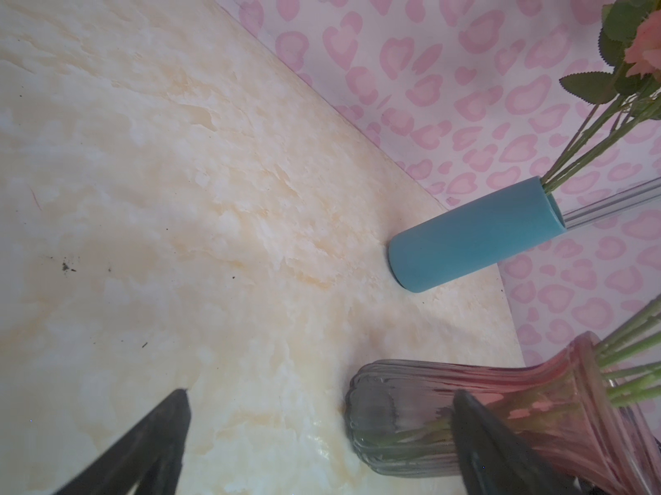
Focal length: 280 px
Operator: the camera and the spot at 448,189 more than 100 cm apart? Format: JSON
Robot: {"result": false}
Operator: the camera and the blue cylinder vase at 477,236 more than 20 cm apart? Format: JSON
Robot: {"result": true}
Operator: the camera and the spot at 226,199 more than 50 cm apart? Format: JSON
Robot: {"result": false}
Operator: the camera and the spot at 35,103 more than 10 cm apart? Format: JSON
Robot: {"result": true}
